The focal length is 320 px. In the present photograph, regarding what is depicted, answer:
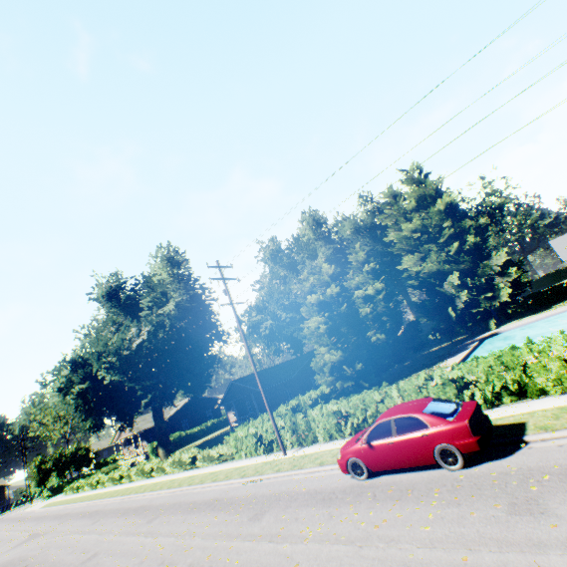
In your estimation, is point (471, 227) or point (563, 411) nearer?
point (563, 411)

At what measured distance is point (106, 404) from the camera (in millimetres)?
33042

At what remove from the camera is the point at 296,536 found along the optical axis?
27.7 feet

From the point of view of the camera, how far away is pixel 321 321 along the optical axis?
1161 inches

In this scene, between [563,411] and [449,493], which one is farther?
[563,411]

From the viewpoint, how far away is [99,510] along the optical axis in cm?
2342

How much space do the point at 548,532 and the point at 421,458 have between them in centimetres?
394

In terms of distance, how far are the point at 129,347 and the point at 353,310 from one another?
23206 millimetres

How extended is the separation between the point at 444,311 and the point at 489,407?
32536mm

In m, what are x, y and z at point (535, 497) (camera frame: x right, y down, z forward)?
(4.89, 4.17, 6.36)

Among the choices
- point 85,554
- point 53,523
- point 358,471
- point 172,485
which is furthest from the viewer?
point 53,523

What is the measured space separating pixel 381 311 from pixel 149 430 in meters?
44.8

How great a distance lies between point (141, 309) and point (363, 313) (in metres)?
26.3

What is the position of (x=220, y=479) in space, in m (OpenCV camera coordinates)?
(-3.47, 10.79, 17.51)

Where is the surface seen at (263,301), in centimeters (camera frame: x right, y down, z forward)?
(-352, 319, 5502)

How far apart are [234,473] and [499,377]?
1398 cm

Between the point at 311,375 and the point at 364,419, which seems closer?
the point at 364,419

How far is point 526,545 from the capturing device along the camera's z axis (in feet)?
17.4

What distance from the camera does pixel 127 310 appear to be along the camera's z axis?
35.3 m

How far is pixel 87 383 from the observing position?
105 feet

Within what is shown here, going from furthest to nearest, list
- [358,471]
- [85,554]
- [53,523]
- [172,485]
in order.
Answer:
[53,523]
[172,485]
[85,554]
[358,471]

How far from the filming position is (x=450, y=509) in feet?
23.1

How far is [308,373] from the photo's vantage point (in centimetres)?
3988
